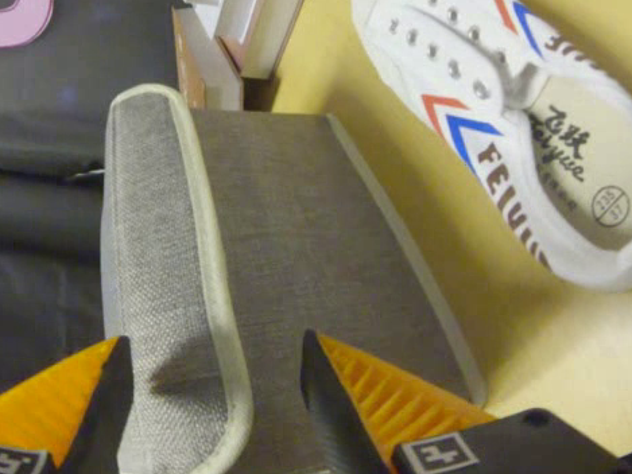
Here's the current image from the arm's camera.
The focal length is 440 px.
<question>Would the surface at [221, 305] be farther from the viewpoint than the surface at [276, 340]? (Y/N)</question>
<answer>N</answer>
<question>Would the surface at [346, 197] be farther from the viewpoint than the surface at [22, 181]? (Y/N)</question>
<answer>N</answer>
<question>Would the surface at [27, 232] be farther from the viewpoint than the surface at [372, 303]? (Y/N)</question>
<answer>Y</answer>
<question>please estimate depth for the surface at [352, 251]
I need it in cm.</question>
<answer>I'd say 25.2 centimetres.</answer>
